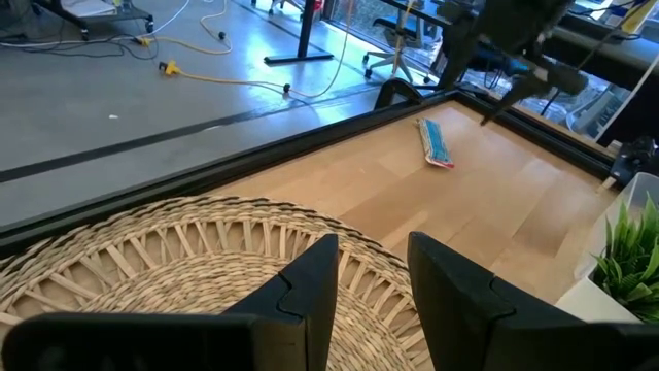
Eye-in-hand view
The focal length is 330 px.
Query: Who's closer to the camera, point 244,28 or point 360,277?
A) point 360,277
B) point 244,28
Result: A
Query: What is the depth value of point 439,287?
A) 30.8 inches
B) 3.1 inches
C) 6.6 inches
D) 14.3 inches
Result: B
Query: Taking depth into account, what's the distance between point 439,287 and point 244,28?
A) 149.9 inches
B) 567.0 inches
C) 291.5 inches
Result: A
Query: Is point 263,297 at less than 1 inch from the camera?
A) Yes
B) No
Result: B
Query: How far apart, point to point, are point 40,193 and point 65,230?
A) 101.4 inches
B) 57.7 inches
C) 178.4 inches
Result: B
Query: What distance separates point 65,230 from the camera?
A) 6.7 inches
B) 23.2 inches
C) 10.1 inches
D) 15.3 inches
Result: C
